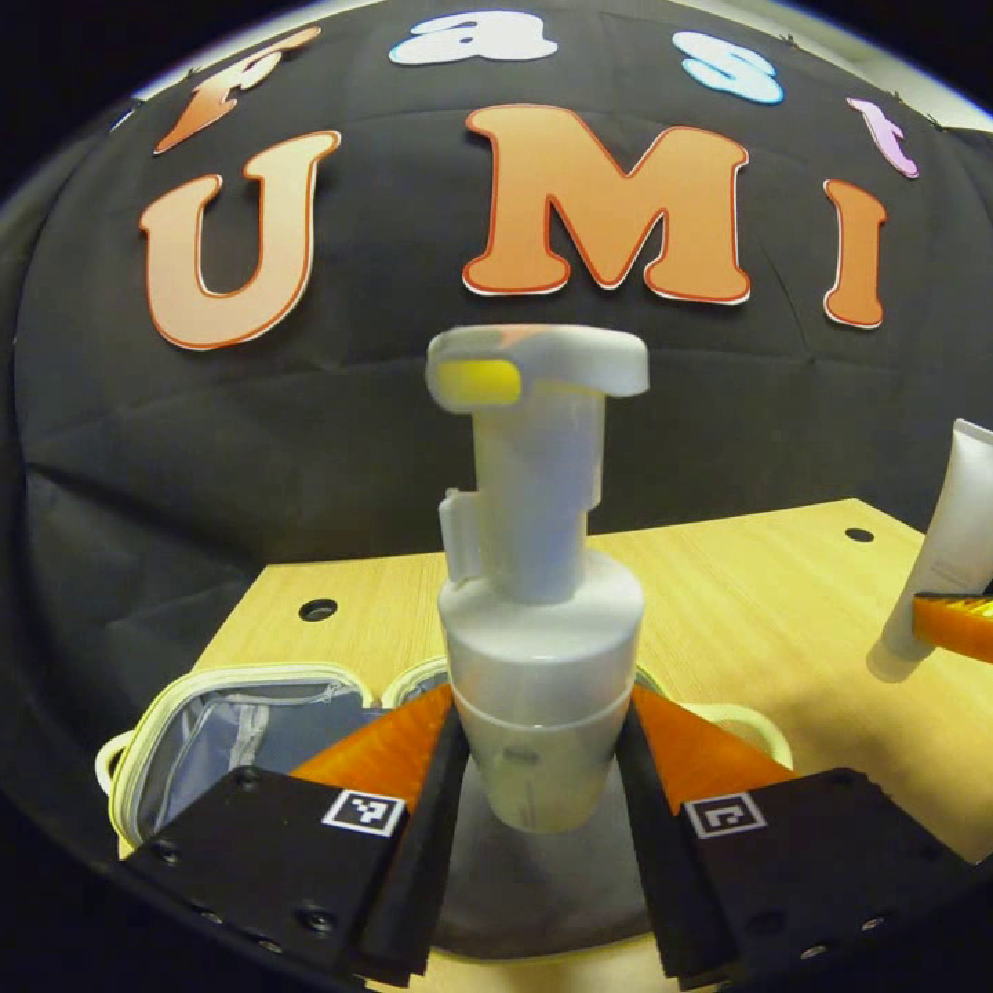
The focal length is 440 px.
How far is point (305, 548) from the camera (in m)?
0.600
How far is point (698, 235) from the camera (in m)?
0.451
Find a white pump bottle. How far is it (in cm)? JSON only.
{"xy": [542, 602], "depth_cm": 8.9}
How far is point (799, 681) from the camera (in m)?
0.376
